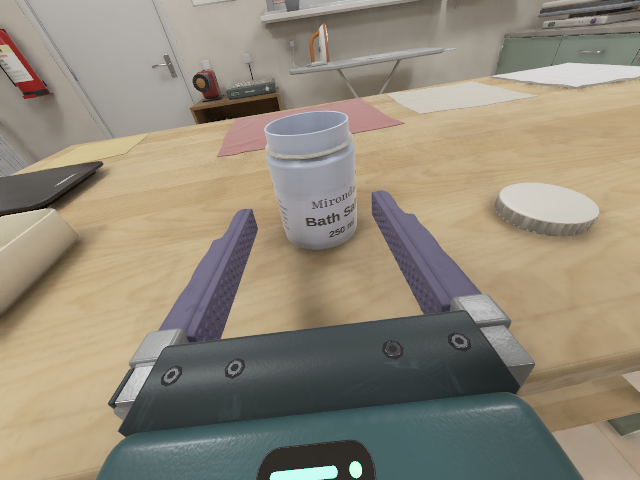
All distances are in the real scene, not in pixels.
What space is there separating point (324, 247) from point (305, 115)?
0.368 feet

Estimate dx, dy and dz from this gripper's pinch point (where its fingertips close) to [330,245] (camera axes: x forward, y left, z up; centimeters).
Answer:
(4.2, -1.4, -2.5)

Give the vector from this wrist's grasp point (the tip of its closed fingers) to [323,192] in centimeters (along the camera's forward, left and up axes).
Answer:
(0.9, -0.7, 1.5)

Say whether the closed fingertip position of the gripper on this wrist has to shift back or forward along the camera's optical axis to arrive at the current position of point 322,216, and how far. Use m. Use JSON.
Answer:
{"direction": "forward", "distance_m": 0.022}

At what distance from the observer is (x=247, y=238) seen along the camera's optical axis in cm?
14.5

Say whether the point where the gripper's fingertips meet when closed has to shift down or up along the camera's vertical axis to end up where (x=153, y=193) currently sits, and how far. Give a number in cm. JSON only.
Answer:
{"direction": "up", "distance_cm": 4.8}

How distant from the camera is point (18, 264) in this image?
212 mm

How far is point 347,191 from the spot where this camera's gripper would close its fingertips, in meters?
0.038

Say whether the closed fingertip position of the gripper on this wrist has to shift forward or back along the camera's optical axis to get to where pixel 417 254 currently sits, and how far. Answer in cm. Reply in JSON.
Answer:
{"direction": "back", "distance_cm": 6.7}

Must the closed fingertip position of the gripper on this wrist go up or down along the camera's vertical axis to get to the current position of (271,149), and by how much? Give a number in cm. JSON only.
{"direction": "up", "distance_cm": 4.5}

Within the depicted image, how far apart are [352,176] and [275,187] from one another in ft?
0.201

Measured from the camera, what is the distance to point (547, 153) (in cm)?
30.3

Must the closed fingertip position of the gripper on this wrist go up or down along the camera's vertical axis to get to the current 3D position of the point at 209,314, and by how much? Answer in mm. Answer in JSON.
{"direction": "down", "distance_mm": 48}

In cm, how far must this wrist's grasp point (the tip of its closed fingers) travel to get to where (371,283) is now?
6.9

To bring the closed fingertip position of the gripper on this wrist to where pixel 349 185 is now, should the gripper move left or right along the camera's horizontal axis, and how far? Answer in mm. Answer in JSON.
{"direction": "right", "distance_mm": 28}

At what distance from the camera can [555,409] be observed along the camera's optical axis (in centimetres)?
65.4

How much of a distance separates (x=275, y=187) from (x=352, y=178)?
6.1 centimetres

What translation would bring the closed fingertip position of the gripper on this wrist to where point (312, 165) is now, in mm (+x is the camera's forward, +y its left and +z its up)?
(-4, 0, 30)

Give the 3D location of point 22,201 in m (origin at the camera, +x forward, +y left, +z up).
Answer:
(0.341, 0.422, 0.055)

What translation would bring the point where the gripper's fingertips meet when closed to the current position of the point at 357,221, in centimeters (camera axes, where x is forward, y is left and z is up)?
(7.4, -4.2, -0.2)
